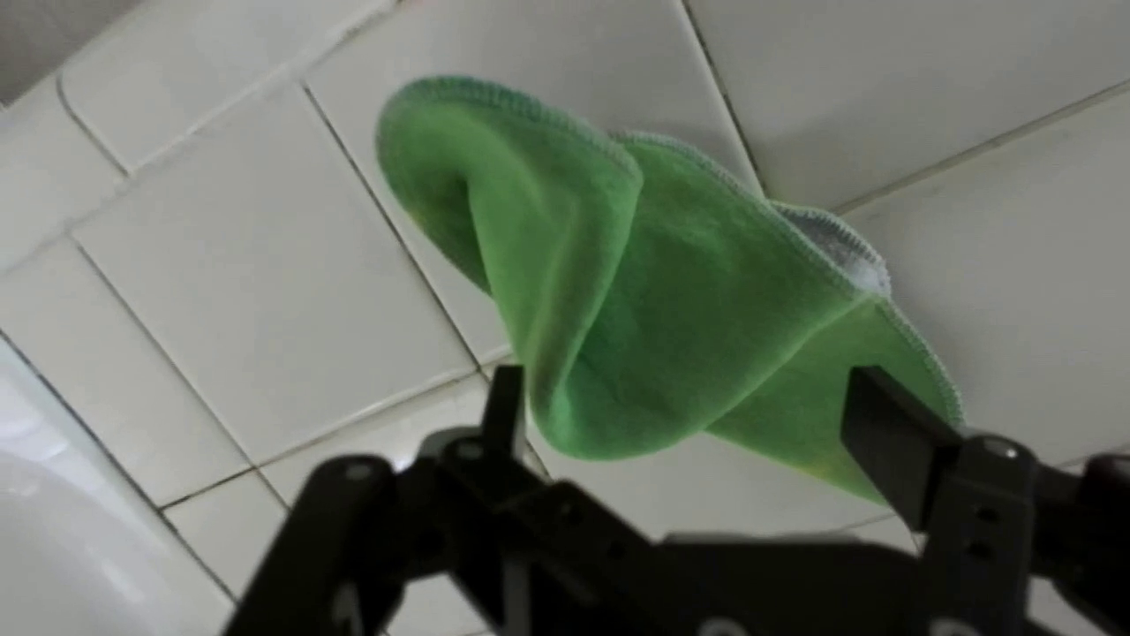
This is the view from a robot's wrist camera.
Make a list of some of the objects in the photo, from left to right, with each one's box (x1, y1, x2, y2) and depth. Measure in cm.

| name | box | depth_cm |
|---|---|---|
| white sink | [0, 340, 231, 636] | 30.2 |
| green cloth | [377, 77, 962, 498] | 17.6 |

